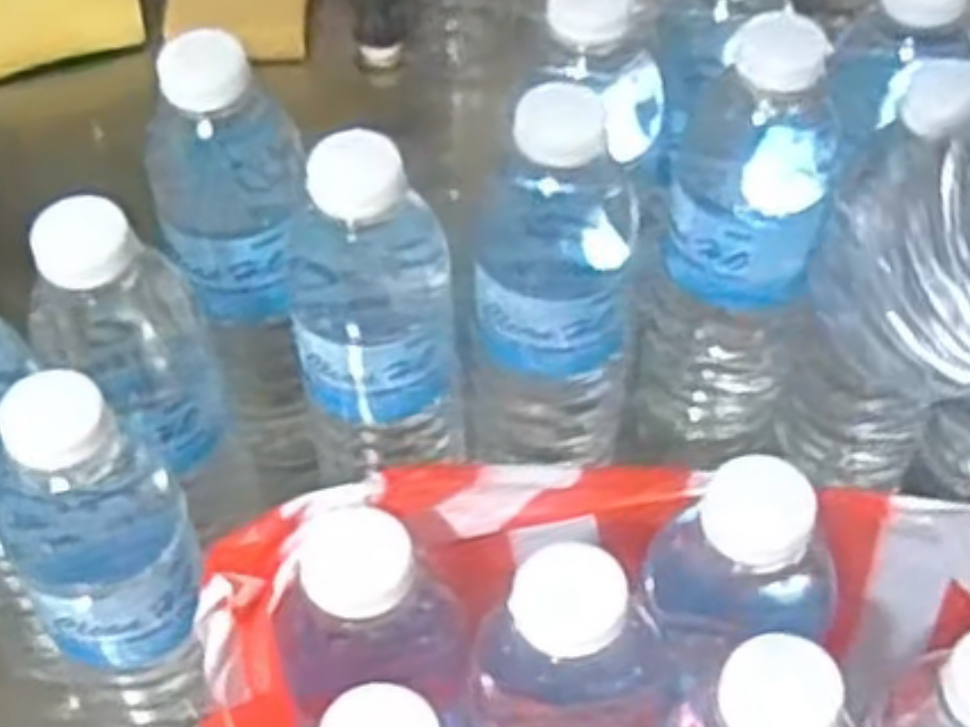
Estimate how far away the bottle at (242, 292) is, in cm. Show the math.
Endpoints: (242, 46), (260, 485)
Actual span ≈ 17.4 cm
Apparent span = √((260 - 242)² + (485 - 46)²) = 439 px
Focal length ≈ 1460 px
Depth = focal length · actual span / apparent span = 1460 · 17.4 / 439 = 57.9 cm
